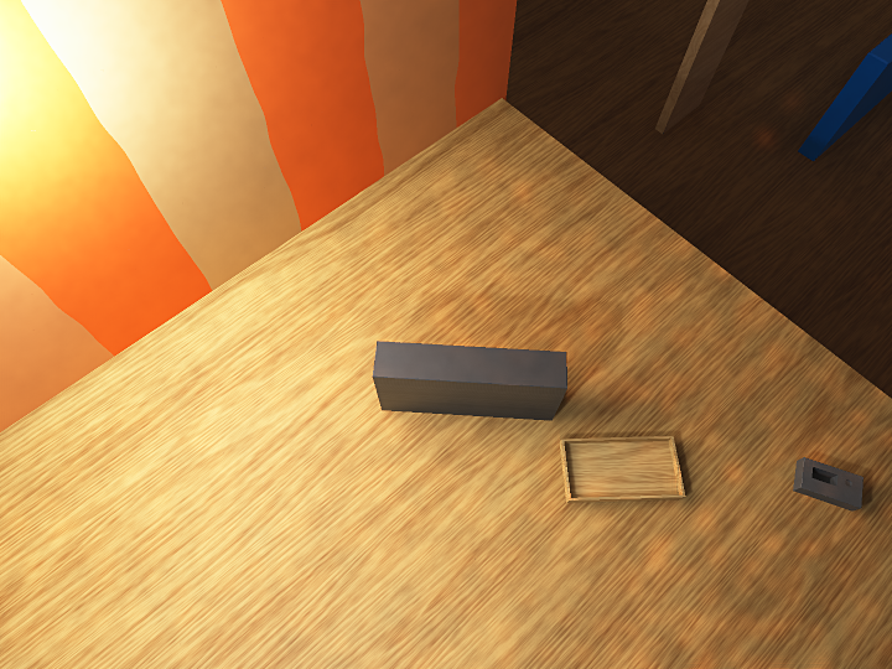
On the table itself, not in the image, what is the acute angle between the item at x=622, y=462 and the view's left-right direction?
2°
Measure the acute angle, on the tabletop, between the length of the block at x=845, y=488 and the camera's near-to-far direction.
69°
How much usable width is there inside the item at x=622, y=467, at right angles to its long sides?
8 cm
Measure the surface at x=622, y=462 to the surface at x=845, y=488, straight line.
29 cm
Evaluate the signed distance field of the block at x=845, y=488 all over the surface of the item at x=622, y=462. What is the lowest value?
15 cm
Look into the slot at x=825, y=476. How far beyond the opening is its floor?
2 cm
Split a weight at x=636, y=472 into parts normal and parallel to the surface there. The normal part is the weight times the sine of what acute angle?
90°
